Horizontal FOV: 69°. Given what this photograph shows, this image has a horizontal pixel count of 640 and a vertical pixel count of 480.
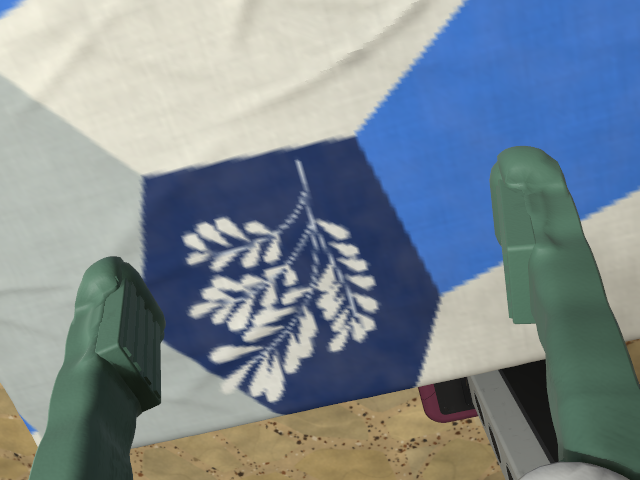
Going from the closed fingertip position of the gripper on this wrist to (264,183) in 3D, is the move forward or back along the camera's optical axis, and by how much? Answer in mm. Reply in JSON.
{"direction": "forward", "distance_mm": 287}

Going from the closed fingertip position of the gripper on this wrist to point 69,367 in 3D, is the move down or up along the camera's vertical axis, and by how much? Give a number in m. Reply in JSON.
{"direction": "down", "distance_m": 0.027}

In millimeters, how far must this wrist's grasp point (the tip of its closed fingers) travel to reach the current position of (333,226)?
300

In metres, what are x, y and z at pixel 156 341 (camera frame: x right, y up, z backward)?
(-0.045, -0.028, -0.129)

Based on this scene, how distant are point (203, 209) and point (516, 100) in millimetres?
293

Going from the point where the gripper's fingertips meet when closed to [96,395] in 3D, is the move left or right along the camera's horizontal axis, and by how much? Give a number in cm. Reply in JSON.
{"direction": "left", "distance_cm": 4.4}

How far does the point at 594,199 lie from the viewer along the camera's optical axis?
0.418m

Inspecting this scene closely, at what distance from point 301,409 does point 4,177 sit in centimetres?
37.3

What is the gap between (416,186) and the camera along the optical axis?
1.378 ft

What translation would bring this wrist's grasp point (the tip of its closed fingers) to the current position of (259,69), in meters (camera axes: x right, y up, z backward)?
(-0.049, 0.145, -0.255)

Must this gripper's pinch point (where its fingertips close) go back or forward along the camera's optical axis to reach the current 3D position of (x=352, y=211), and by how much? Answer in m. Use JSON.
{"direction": "forward", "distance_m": 0.294}

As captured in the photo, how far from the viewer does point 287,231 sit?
43.8 centimetres

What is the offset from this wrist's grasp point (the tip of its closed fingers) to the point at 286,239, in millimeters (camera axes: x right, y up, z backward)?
(-30, 2, -304)

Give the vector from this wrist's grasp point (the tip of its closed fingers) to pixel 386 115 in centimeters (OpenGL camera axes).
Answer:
(5.9, 10.9, -26.6)

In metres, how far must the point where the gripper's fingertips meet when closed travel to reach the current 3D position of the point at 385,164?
0.293

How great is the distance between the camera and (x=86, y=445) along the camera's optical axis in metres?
0.084

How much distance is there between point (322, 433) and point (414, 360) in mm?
846

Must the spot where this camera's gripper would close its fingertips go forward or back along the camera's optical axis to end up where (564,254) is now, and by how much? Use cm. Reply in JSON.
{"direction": "back", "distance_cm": 4.7}

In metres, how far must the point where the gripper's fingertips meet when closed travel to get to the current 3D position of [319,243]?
0.306

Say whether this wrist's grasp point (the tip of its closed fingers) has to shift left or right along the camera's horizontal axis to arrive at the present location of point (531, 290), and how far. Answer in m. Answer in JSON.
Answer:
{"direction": "right", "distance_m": 0.045}
